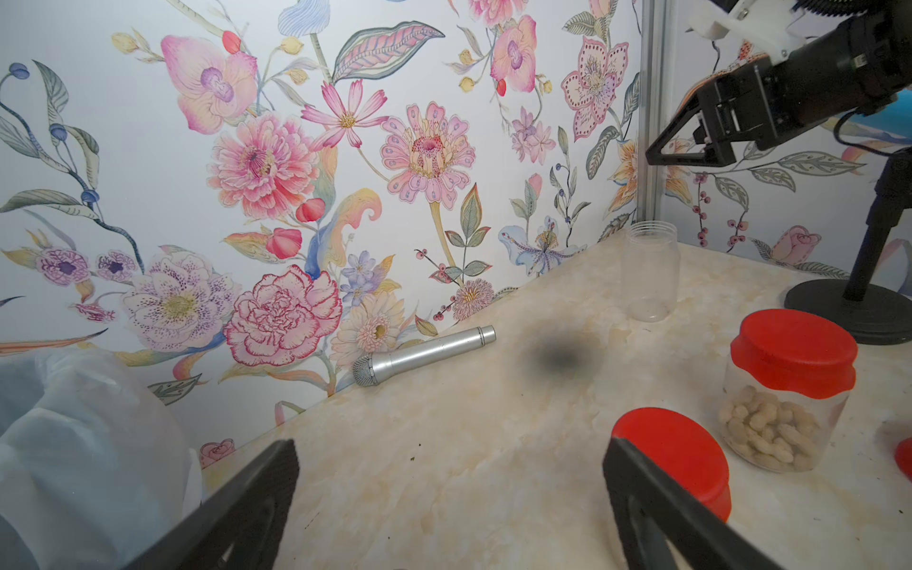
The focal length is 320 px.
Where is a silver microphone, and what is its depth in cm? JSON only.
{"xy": [375, 366], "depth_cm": 49.6}
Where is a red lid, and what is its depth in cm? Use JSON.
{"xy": [796, 351], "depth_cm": 24.3}
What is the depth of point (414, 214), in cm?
49.7
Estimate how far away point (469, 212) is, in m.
0.540
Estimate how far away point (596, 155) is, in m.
0.635
